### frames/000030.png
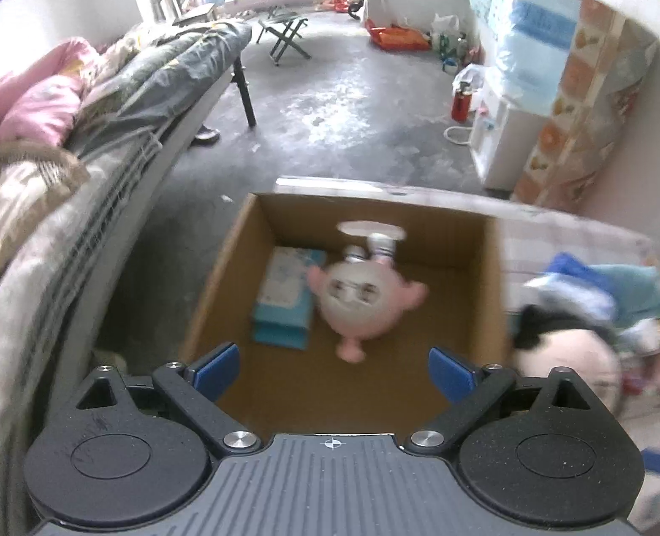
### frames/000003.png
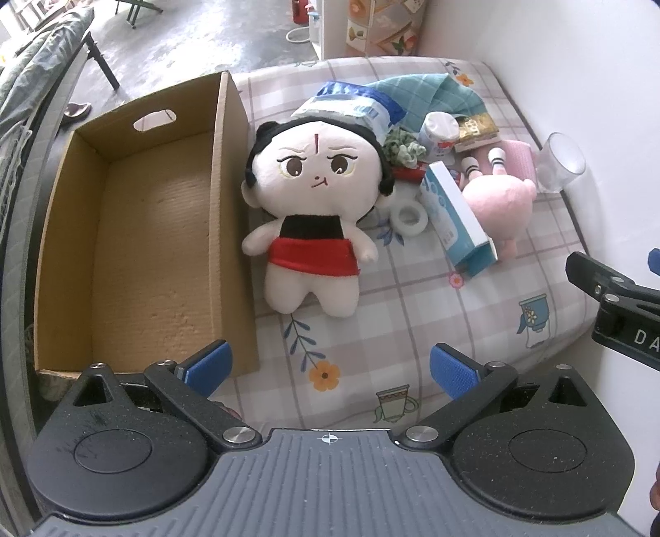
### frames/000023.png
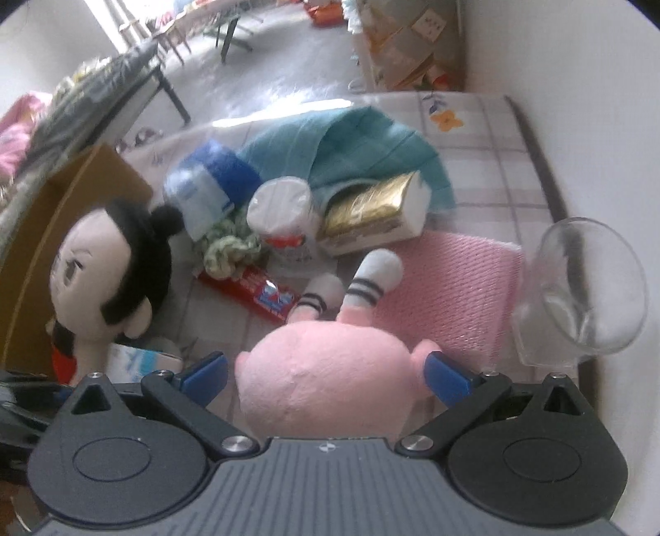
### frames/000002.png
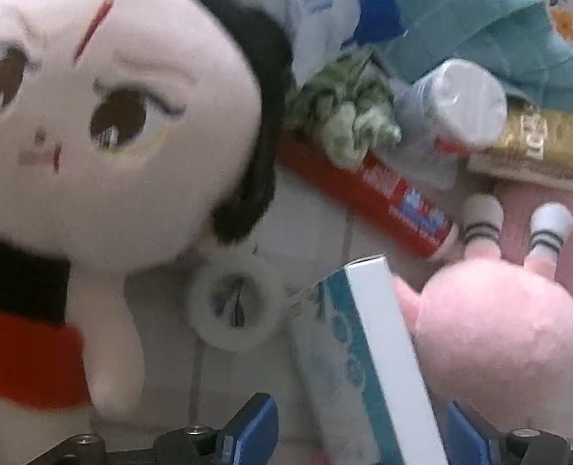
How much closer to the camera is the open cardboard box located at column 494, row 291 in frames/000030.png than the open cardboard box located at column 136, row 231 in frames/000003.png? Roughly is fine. 114 millimetres.
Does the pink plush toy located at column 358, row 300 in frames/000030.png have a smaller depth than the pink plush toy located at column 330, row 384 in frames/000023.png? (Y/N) N.
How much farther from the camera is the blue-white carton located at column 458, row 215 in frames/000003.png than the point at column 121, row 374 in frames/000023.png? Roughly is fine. 143 millimetres.
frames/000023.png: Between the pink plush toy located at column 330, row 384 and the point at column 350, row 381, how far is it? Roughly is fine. Around 9 millimetres.
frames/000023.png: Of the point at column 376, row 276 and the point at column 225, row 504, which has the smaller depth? The point at column 225, row 504.
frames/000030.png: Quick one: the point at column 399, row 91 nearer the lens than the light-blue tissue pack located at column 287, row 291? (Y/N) N.
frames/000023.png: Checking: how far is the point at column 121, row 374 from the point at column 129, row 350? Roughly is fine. Around 16 millimetres.
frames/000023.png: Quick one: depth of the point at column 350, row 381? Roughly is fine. Around 130 millimetres.
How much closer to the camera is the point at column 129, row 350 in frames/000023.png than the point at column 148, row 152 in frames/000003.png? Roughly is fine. 250 millimetres.
